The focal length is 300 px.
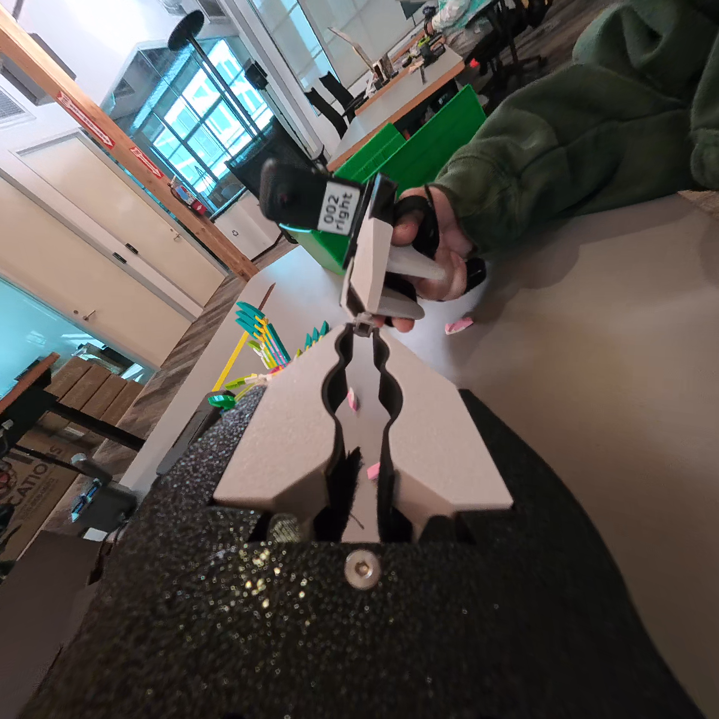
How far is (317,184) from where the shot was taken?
247 millimetres

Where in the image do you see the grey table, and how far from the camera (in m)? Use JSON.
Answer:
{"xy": [583, 369], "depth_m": 0.189}

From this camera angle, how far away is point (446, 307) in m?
0.303

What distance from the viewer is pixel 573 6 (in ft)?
9.762

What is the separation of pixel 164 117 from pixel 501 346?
661.4 centimetres

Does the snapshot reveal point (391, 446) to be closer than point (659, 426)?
Yes

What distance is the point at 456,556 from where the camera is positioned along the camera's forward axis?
51 mm

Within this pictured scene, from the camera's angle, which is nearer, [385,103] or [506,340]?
[506,340]

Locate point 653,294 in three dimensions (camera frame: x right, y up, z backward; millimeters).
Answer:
(188, 42, -193)

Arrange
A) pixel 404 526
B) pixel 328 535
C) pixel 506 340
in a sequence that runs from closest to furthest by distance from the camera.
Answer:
pixel 404 526, pixel 328 535, pixel 506 340

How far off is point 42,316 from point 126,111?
128.86 inches

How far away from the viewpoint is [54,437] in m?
3.021

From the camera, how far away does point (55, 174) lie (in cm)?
350.1

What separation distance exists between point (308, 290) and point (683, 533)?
1.741ft

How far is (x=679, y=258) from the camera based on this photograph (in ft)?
0.649

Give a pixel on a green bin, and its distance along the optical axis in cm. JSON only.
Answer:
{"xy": [404, 163], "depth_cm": 39.7}

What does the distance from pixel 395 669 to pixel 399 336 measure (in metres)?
0.286

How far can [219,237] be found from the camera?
3.457 m

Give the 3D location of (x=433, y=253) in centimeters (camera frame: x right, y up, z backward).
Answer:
(5.1, 7.3, -20.7)
